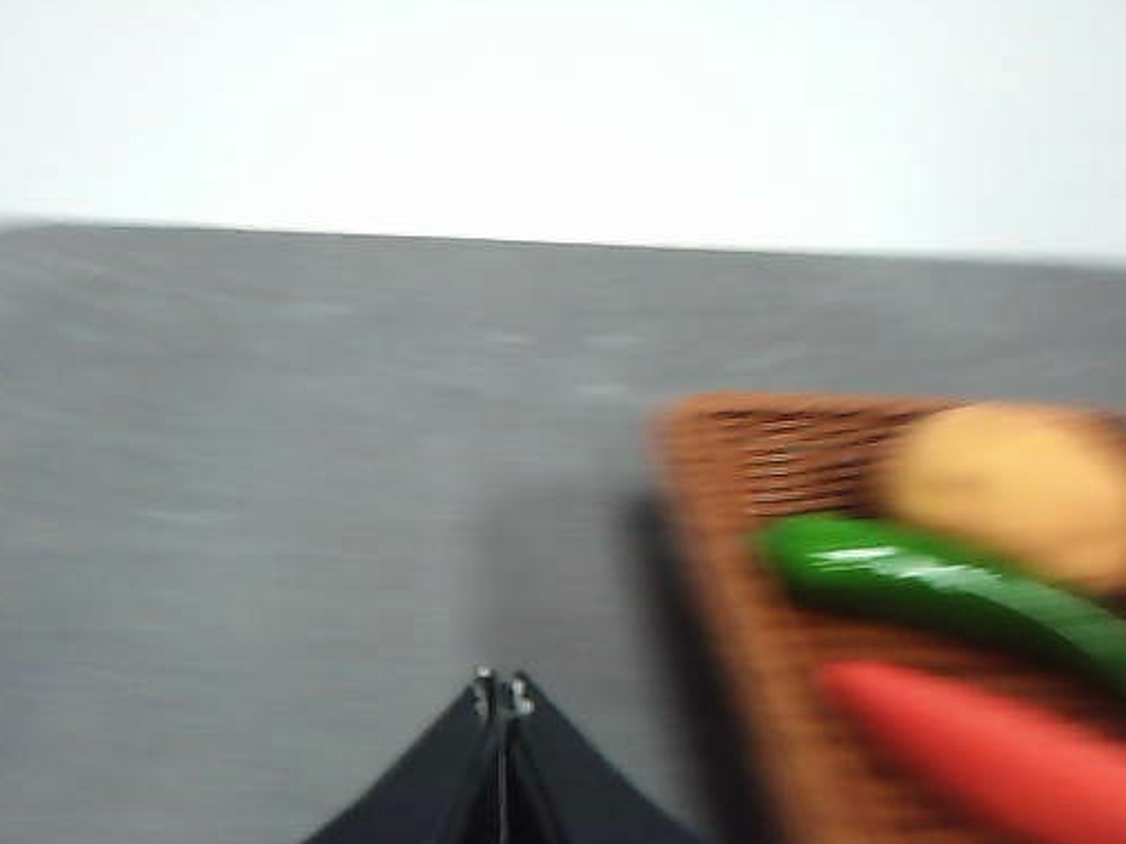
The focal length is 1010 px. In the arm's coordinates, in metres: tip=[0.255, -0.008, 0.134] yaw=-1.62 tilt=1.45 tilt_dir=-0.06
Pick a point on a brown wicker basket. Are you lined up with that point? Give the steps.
Brown wicker basket: pixel (775, 704)
Going straight down, the gripper lands: below the picture
Gap right in the picture ≈ 0.077 m
Gap up in the picture ≈ 0.102 m
Picture right, in the arm's axes = (cos(yaw), sin(yaw)) = (cos(-1.62), sin(-1.62)) = (-0.049, -0.999)
Picture up, in the arm's axes = (-sin(yaw), cos(yaw)) = (0.999, -0.049)
Move = gap right × picture right + gap up × picture up = 0.077 × (-0.049, -0.999) + 0.102 × (0.999, -0.049) = (0.098, -0.082) m
Target = tip + move = (0.255, -0.008) + (0.098, -0.082) = (0.353, -0.090) m
Length of the move = √(0.098² + (-0.082)²) = 0.128 m
Lined up (within 0.02 m)? 0.128 ≥ 0.02, so no
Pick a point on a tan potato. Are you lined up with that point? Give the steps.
Tan potato: pixel (1031, 491)
Going straight down, the gripper lands: below the picture
Gap right in the picture ≈ 0.179 m
Gap up in the picture ≈ 0.190 m
Picture right, in the arm's axes = (cos(yaw), sin(yaw)) = (cos(-1.62), sin(-1.62)) = (-0.049, -0.999)
Picture up, in the arm's axes = (-sin(yaw), cos(yaw)) = (0.999, -0.049)
Move = gap right × picture right + gap up × picture up = 0.179 × (-0.049, -0.999) + 0.190 × (0.999, -0.049) = (0.181, -0.188) m
Target = tip + move = (0.255, -0.008) + (0.181, -0.188) = (0.436, -0.196) m
Length of the move = √(0.181² + (-0.188)²) = 0.261 m
Lined up (within 0.02 m)? 0.261 ≥ 0.02, so no
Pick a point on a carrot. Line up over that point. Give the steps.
Carrot: pixel (1031, 776)
Going straight down, the gripper lands: below the picture
Gap right in the picture ≈ 0.147 m
Gap up in the picture ≈ 0.097 m
Picture right, in the arm's axes = (cos(yaw), sin(yaw)) = (cos(-1.62), sin(-1.62)) = (-0.049, -0.999)
Picture up, in the arm's axes = (-sin(yaw), cos(yaw)) = (0.999, -0.049)
Move = gap right × picture right + gap up × picture up = 0.147 × (-0.049, -0.999) + 0.097 × (0.999, -0.049) = (0.090, -0.152) m
Target = tip + move = (0.255, -0.008) + (0.090, -0.152) = (0.345, -0.160) m
Length of the move = √(0.090² + (-0.152)²) = 0.177 m
Lined up before moving (within 0.02 m)? 0.177 ≥ 0.02, so no
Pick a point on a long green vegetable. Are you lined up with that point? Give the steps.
Long green vegetable: pixel (975, 602)
Going straight down, the gripper lands: below the picture
Gap right in the picture ≈ 0.162 m
Gap up in the picture ≈ 0.171 m
Picture right, in the arm's axes = (cos(yaw), sin(yaw)) = (cos(-1.62), sin(-1.62)) = (-0.049, -0.999)
Picture up, in the arm's axes = (-sin(yaw), cos(yaw)) = (0.999, -0.049)
Move = gap right × picture right + gap up × picture up = 0.162 × (-0.049, -0.999) + 0.171 × (0.999, -0.049) = (0.163, -0.170) m
Target = tip + move = (0.255, -0.008) + (0.163, -0.170) = (0.418, -0.178) m
Length of the move = √(0.163² + (-0.170)²) = 0.236 m
Lined up (within 0.02 m)? 0.236 ≥ 0.02, so no
